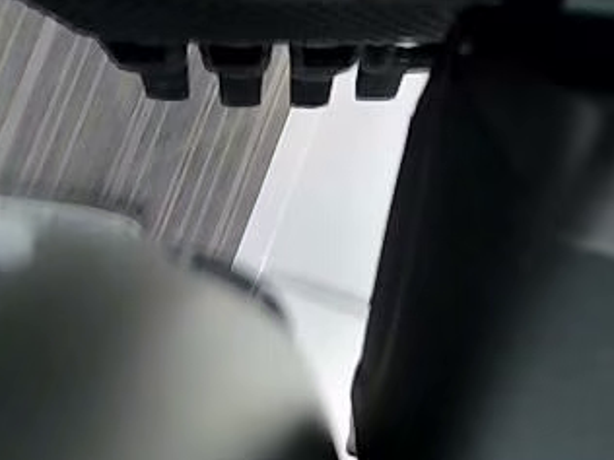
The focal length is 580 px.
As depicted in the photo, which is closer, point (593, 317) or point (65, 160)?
point (593, 317)

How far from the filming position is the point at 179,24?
0.071 m

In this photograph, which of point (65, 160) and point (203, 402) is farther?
point (65, 160)

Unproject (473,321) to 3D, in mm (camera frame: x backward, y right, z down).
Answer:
(-51, 14, 8)

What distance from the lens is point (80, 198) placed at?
1.994 ft

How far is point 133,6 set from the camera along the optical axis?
6.5 cm

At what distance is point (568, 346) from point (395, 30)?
0.042 m

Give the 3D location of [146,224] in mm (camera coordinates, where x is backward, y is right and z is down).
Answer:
(-639, -179, -7)

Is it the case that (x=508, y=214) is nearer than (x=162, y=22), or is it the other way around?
(x=508, y=214)

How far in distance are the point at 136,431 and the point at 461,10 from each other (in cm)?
6.6

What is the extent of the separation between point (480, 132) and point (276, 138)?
0.659 meters

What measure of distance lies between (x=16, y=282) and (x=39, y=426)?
2.9 cm

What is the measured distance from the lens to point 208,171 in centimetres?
66.5

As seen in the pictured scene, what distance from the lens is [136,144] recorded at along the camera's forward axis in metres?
0.628

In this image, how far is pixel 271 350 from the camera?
0.120 meters

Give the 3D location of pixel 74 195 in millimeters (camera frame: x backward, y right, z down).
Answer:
(-605, -248, -38)

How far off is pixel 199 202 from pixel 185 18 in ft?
1.980

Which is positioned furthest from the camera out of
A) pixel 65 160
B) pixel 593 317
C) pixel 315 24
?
pixel 65 160

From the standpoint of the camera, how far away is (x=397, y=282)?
6.4cm

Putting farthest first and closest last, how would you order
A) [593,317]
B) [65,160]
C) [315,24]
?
1. [65,160]
2. [315,24]
3. [593,317]

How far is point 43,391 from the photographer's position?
7.9 centimetres

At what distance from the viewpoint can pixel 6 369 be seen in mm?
80
